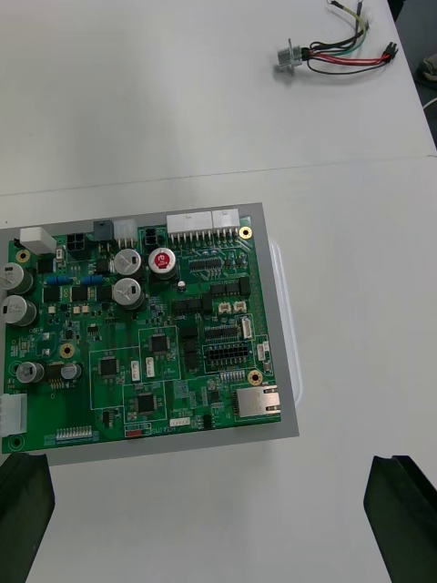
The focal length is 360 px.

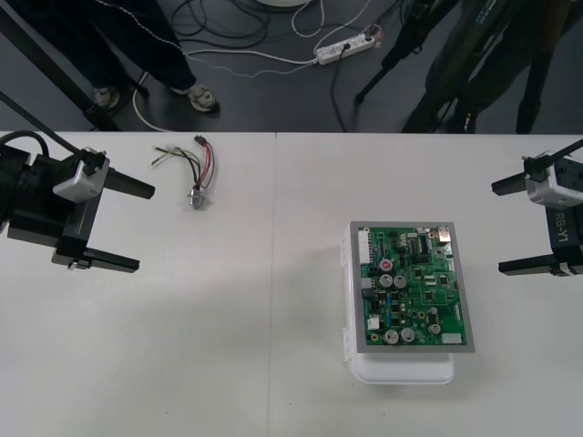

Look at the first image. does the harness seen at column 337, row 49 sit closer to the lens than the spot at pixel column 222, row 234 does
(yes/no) No.
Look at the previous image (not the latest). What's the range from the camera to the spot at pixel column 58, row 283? 24.4 centimeters.
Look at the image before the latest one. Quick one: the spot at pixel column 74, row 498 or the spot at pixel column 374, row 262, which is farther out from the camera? The spot at pixel column 374, row 262.
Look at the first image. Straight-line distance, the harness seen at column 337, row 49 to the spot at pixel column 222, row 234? 41.0 centimeters.
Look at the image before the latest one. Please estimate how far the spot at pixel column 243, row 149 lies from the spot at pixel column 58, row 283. 29.6 centimeters.
